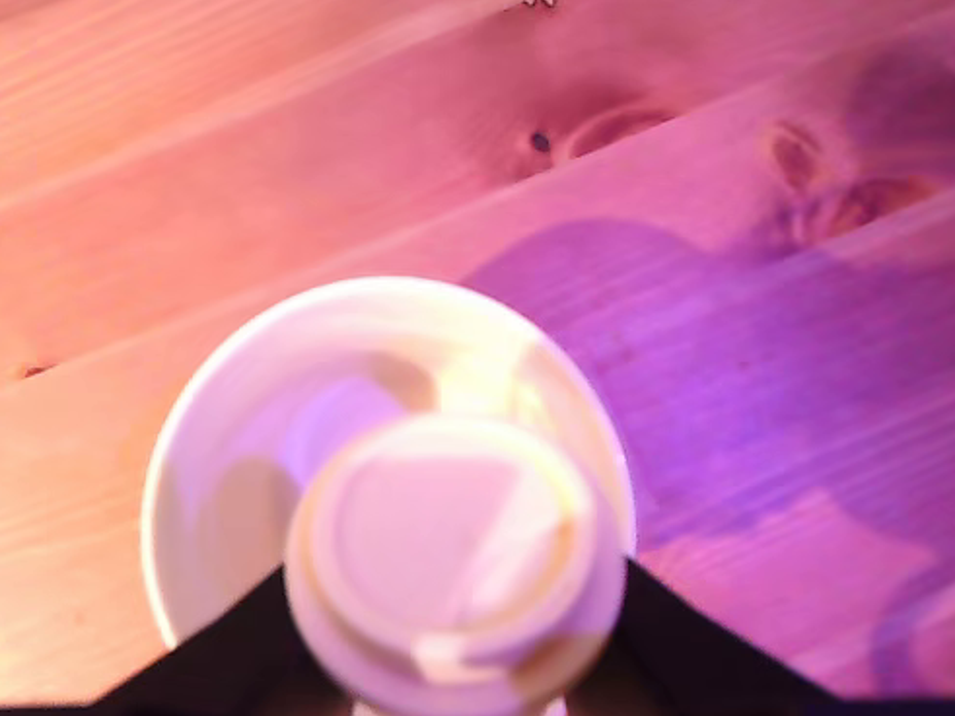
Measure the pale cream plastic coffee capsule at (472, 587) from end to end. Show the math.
Physical span ≈ 3.2 cm
Opposite edges: (338, 453), (569, 684)
Apparent span = sqrt((569 - 338)^2 + (684 - 453)^2) = 327 px
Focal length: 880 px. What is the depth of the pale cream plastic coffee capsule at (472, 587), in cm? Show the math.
Depth = focal length * physical span / apparent span = 880 * 3.2 / 327 = 8.6 cm
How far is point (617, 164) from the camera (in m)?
0.235
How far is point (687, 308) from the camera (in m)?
0.229
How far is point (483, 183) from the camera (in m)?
0.233
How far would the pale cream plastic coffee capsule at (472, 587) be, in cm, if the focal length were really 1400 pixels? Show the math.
Depth = focal length * physical span / apparent span = 1400 * 3.2 / 327 = 13.7 cm
